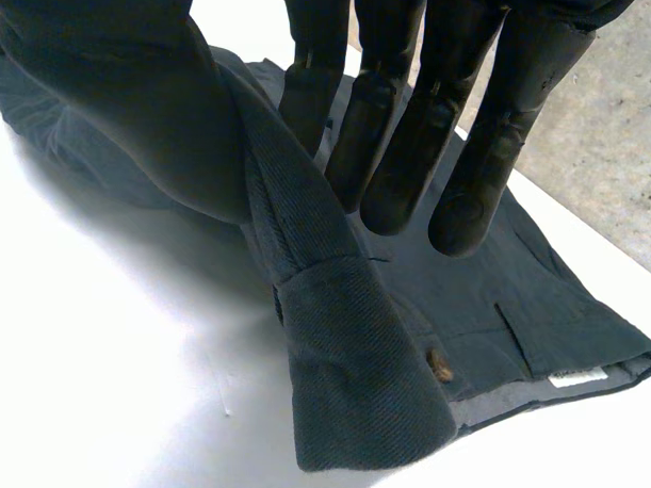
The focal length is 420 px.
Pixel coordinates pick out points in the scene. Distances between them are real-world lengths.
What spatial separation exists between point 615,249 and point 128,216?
61.8cm

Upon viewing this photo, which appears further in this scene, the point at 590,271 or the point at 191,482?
the point at 590,271

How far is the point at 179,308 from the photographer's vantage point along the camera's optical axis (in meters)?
0.249

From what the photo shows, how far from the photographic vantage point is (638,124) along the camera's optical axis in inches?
21.68

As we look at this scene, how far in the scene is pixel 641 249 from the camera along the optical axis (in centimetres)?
57.5

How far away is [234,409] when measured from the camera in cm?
21.8

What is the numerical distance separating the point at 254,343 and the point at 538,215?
462 mm

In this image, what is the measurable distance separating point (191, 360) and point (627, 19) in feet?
2.164

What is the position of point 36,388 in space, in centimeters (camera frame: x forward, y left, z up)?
(19.7, 13.7, -6.8)

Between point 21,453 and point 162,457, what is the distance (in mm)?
57

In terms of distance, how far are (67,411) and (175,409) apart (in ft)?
0.157

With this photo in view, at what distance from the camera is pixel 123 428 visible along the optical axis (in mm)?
196

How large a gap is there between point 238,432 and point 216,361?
0.040 metres

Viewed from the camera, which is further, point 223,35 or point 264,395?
point 223,35

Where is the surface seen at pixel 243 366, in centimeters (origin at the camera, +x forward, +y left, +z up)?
(23.7, 4.6, -6.9)

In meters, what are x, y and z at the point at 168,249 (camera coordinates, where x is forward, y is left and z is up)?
(0.276, 0.103, -0.004)

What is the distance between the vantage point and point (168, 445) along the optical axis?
19.7cm

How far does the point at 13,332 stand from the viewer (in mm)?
211

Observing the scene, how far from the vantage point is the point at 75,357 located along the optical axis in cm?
21.1

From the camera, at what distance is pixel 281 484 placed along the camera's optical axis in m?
0.202

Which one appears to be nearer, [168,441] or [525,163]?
[168,441]
